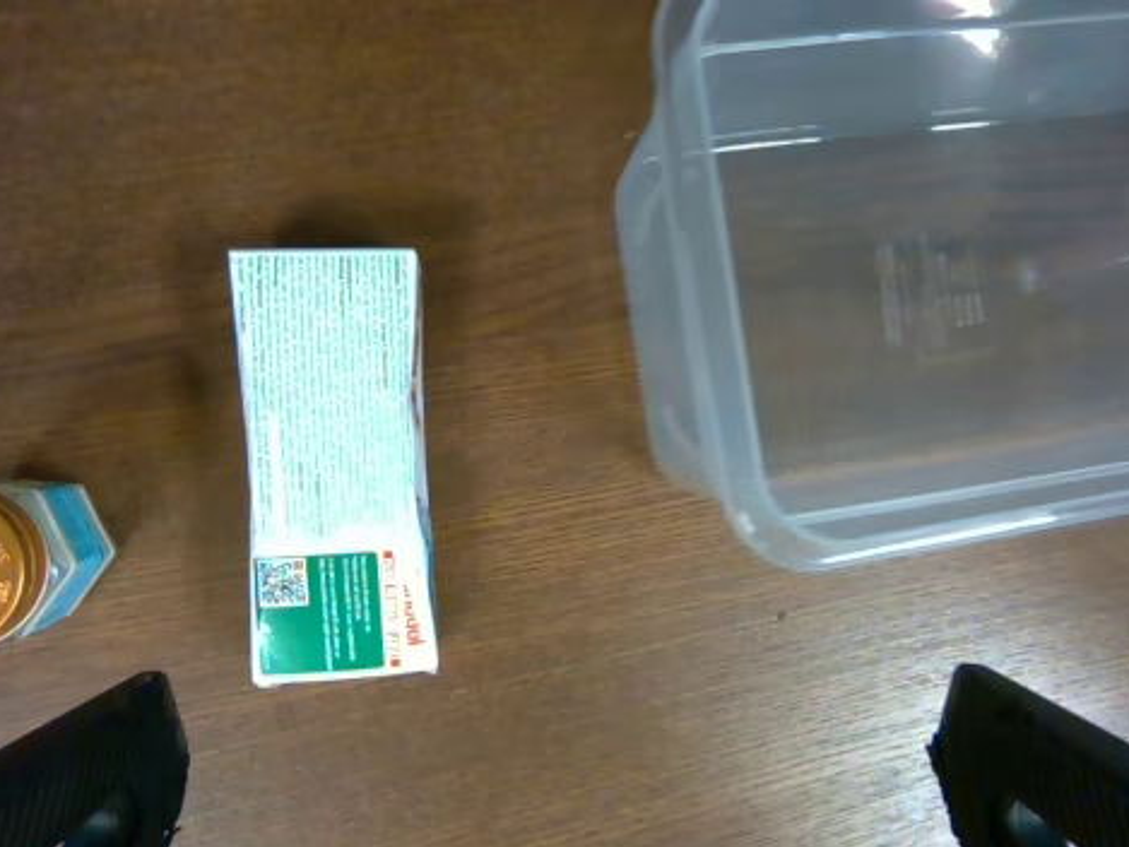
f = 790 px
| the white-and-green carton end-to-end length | 0.117 metres. |
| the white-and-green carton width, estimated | 0.047 metres. |
